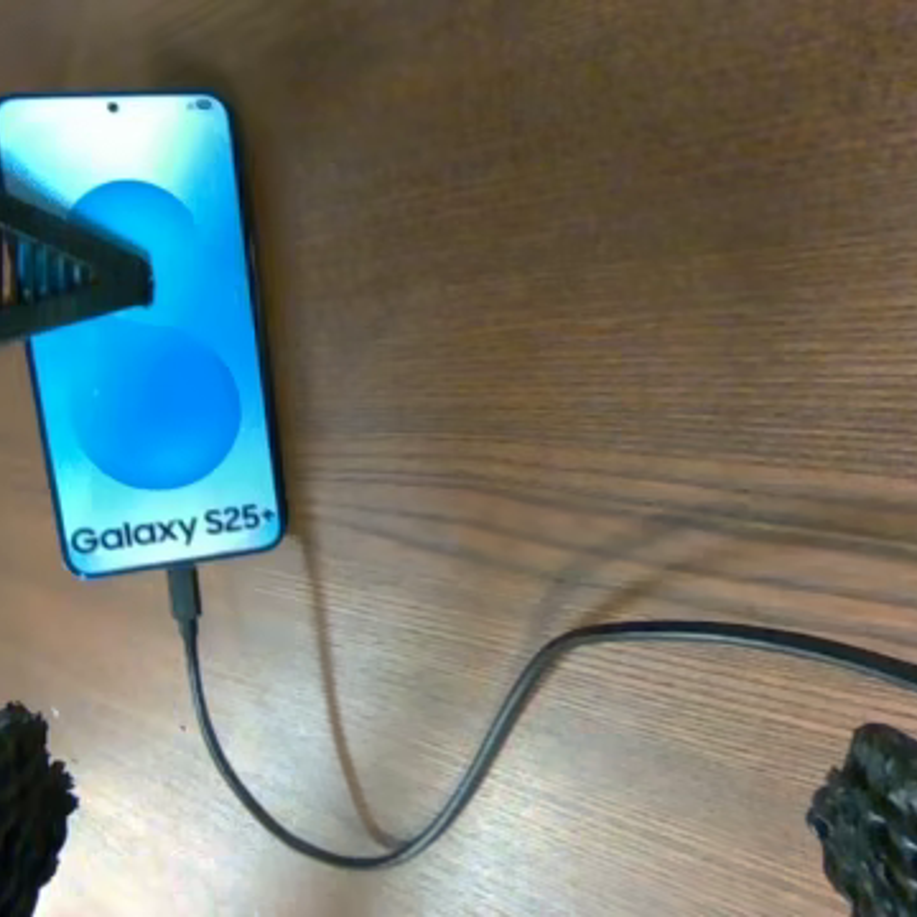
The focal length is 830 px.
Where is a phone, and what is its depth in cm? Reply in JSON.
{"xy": [115, 156], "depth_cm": 27.3}
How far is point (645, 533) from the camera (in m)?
0.213
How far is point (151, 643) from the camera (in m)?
0.389
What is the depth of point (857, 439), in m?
0.177
